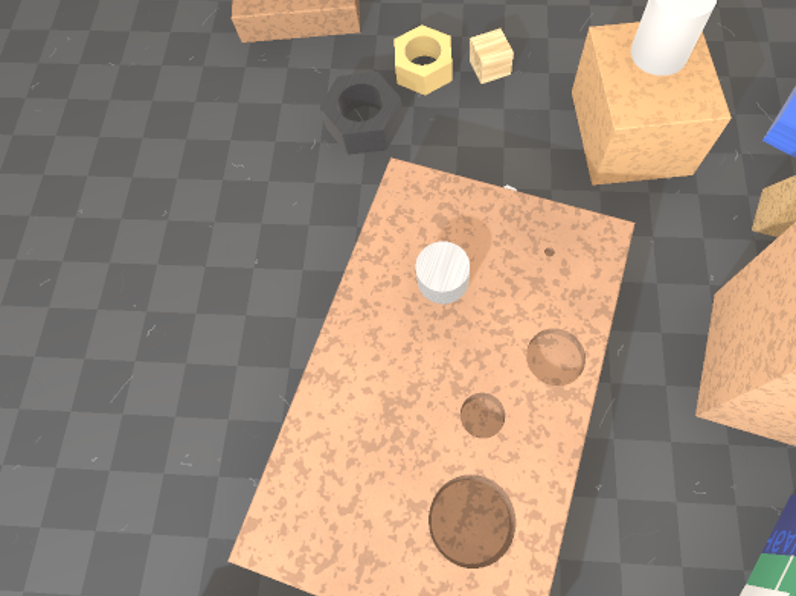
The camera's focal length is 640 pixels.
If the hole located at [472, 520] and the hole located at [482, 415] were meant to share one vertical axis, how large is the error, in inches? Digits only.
1.6

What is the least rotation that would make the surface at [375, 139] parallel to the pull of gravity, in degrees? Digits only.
1

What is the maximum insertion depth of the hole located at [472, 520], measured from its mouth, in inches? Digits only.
1.3

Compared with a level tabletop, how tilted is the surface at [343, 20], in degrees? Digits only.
90

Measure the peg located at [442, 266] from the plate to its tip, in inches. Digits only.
0.6

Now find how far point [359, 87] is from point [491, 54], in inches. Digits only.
3.0

